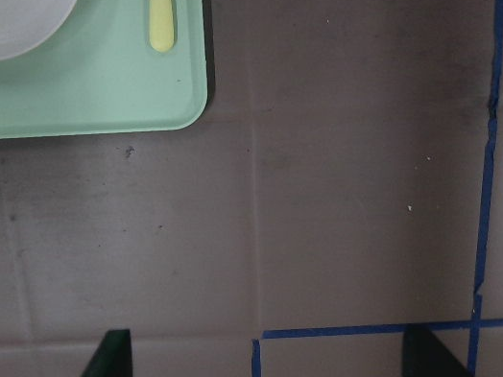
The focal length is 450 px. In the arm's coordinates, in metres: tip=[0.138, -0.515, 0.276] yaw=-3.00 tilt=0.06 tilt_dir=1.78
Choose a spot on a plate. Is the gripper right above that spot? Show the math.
Plate: at (17, 13)
Where the gripper would land: (244, 190)
Offset right in the picture ~ -0.200 m
Offset up in the picture ~ 0.170 m
Picture right, in the arm's axes = (cos(yaw), sin(yaw)) = (cos(-3.00), sin(-3.00)) = (-0.990, -0.141)
Picture up, in the arm's axes = (-sin(yaw), cos(yaw)) = (0.141, -0.990)
Move = offset right * picture right + offset up * picture up = -0.200 * (-0.990, -0.141) + 0.170 * (0.141, -0.990) = (0.222, -0.140) m
Target = tip + move = (0.138, -0.515) + (0.222, -0.140) = (0.360, -0.655) m
Distance to move = sqrt(0.222**2 + (-0.140)**2) = 0.262 m
Lined up (within 0.02 m)? 0.262 >= 0.02, so no
